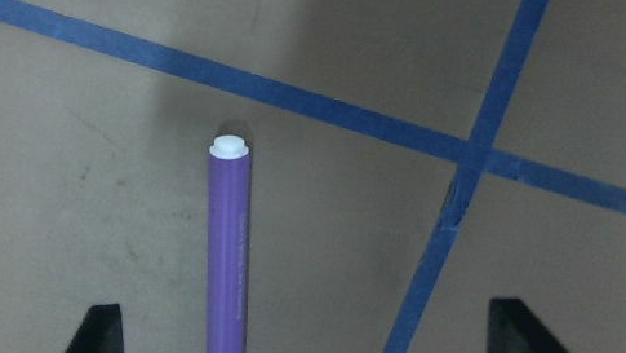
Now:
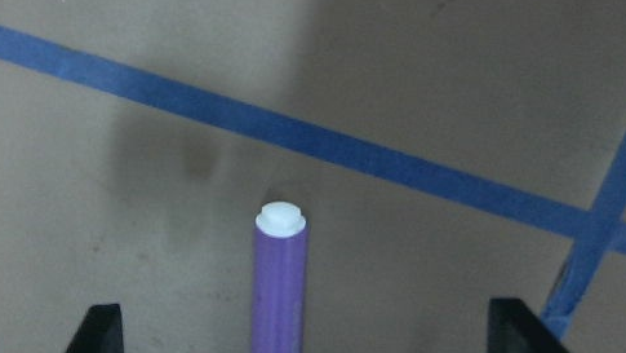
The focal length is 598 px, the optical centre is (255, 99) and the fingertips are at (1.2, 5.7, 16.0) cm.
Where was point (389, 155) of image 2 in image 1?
[312, 98]
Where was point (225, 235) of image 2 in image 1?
[186, 165]
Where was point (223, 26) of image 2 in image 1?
out of view
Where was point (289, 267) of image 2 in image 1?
[235, 187]
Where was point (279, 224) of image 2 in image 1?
[227, 150]
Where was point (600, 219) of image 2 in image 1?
[476, 147]
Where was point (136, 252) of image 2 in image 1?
[115, 180]
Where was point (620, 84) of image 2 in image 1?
[485, 40]
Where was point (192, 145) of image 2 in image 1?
[160, 91]
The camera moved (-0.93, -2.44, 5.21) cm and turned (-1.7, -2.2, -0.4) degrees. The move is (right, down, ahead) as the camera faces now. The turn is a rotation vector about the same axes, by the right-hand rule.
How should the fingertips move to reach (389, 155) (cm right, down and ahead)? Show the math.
Match in image 1: (312, 98)
Lens distortion: small
Corrected for the turn = (312, 98) rotated by (1.7, 2.2, 0.4) degrees = (335, 81)
Parallax in y = 81 - 155 = -74 px
Pixels from centre = 81 - 99 = -18 px
Depth = (focal length × move down - pixels from centre × move ahead) / parallax = (598 × (-2.44) - (-18) × 5.21) / (-74) = (-1459.12 - (-93.78)) / (-74) = -1365.34 / (-74) = 18.5 cm
Right of the camera = (x - centre x) × depth / focal length = (389 - 255) × 18.5 / 598 = 4.1 cm
Down from the camera = (y - centre y) × depth / focal length = (155 - 99) × 18.5 / 598 = 1.7 cm
Offset = (right, down, depth) - fingertips = (4.1, 1.7, 18.5) - (1.2, 5.7, 16.0) = (2.9, -4.0, 2.5) cm
Would the fingertips close on that exact spot? no
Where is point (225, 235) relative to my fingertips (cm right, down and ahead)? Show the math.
Match in image 1: (186, 165)
Lens distortion: small
Corrected for the turn = (186, 165) rotated by (1.7, 2.2, 0.4) degrees = (209, 146)
Parallax in y = 146 - 235 = -89 px
Pixels from centre = 146 - 99 = 47 px
Depth = (focal length × move down - pixels from centre × move ahead) / parallax = (598 × (-2.44) - 47 × 5.21) / (-89) = (-1459.12 - 244.87) / (-89) = -1703.99 / (-89) = 19.1 cm
Right of the camera = (x - centre x) × depth / focal length = (225 - 255) × 19.1 / 598 = -1.0 cm
Down from the camera = (y - centre y) × depth / focal length = (235 - 99) × 19.1 / 598 = 4.3 cm
Offset = (right, down, depth) - fingertips = (-1.0, 4.3, 19.1) - (1.2, 5.7, 16.0) = (-2.2, -1.4, 3.1) cm
Would the fingertips close on that exact spot? no
